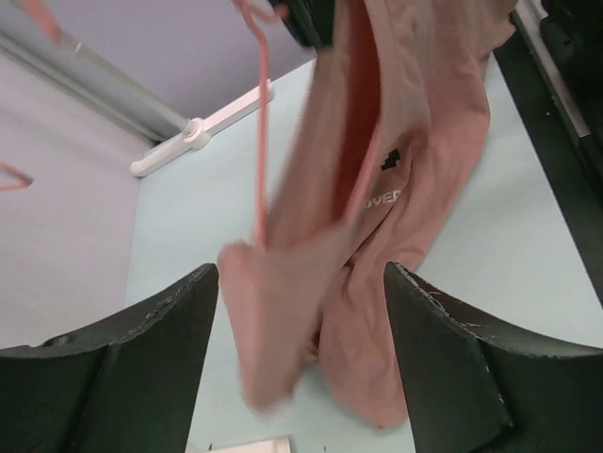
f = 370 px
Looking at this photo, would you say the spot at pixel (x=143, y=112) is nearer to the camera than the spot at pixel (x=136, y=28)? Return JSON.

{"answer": false}

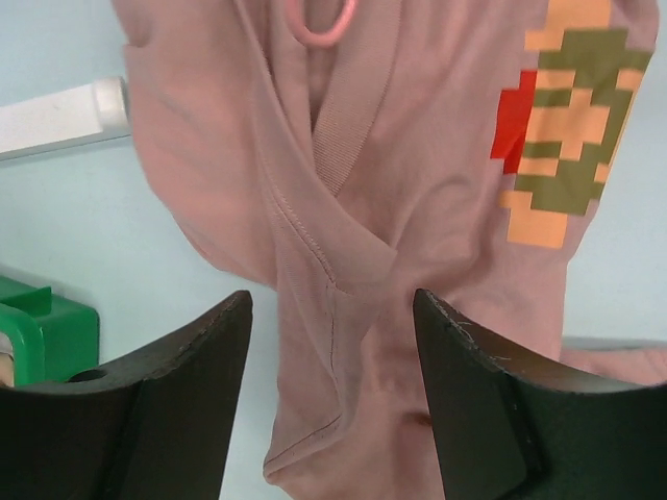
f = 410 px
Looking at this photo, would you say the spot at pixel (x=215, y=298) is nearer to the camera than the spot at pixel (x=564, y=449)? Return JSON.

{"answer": false}

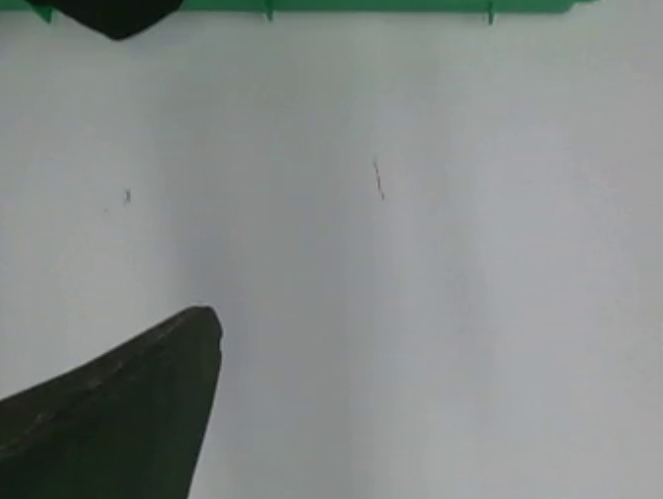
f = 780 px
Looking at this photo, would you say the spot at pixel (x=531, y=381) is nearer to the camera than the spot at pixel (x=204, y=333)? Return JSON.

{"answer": false}

